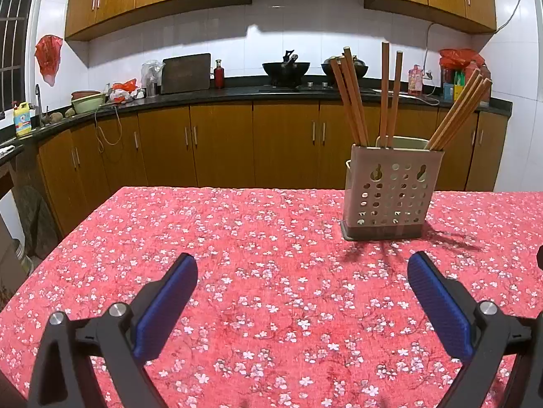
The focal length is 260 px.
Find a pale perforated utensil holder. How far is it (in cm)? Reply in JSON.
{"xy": [391, 184], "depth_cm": 33.0}
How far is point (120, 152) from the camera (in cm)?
136.0
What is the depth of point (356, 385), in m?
0.163
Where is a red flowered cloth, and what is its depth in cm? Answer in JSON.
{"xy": [303, 331], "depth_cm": 22.0}
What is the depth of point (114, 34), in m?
1.489
